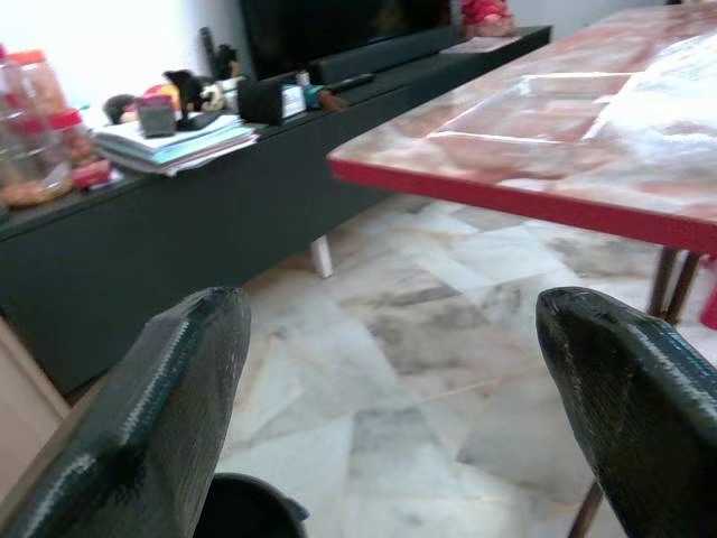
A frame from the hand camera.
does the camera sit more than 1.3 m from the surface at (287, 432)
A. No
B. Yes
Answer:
A
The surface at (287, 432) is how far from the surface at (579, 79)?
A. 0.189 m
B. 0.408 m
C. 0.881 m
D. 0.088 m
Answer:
C
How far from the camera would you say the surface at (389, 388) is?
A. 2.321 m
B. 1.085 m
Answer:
B
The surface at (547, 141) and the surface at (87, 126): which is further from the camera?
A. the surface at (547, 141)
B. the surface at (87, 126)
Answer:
B
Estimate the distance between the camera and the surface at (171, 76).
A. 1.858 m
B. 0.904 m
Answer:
B
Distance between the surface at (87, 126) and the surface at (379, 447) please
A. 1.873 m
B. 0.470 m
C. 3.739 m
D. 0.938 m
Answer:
D
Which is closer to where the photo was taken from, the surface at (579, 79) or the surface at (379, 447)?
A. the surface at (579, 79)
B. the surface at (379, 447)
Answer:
A
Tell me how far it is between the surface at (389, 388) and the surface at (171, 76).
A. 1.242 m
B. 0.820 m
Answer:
B
